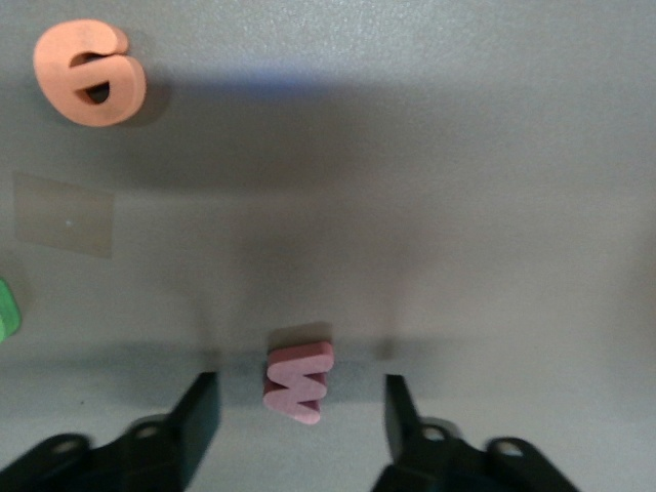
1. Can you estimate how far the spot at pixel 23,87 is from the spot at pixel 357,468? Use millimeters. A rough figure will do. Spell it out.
One hundred ninety millimetres.
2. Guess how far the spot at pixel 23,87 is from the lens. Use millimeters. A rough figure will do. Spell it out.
One hundred eleven millimetres.
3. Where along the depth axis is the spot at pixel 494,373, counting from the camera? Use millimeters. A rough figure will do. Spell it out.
One hundred sixty-three millimetres.
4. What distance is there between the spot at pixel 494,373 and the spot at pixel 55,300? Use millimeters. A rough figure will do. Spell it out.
One hundred seventy millimetres.
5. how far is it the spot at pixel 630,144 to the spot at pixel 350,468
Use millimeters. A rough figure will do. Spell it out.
One hundred seventy millimetres.
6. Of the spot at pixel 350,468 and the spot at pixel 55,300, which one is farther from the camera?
The spot at pixel 350,468.
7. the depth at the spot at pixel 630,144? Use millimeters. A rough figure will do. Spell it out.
One hundred twenty-eight millimetres.
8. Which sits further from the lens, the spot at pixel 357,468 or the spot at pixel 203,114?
The spot at pixel 357,468.
